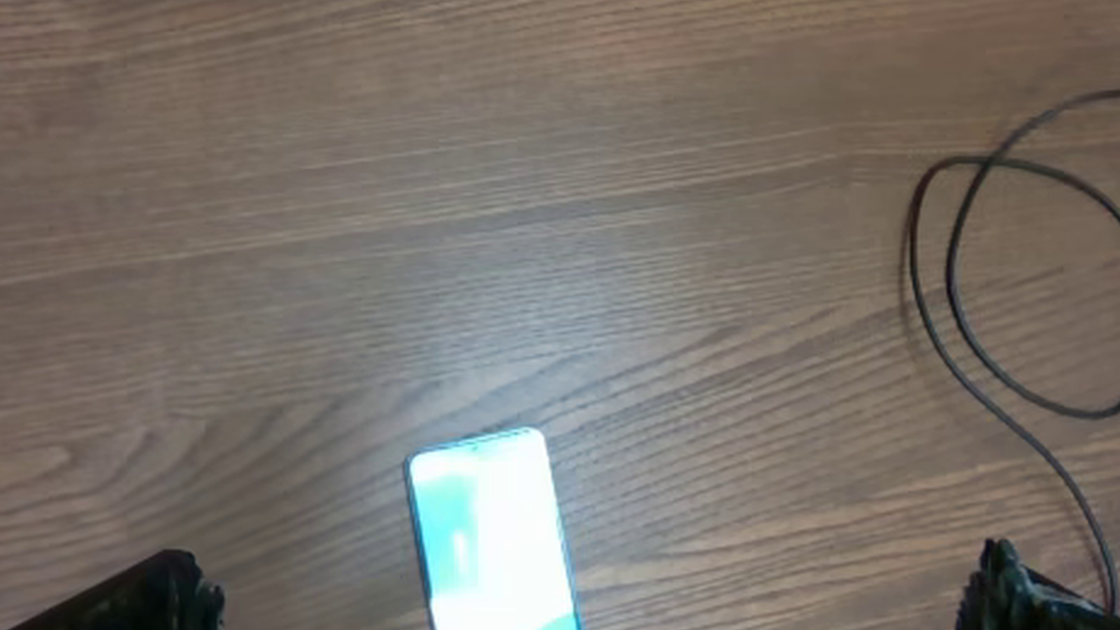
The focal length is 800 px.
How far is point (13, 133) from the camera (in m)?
0.424
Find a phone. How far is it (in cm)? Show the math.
Position in the image: (484, 499)
Endpoints: (430, 605), (572, 578)
Size in pixels = √((572 − 430)² + (605 − 578)²) = 145 px
Actual size ≈ 7.6 cm
Distance = focal length × actual size / size in pixels = 800 × 7.6 / 145 = 41.9 cm
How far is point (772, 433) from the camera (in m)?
0.487
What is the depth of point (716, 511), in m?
0.468
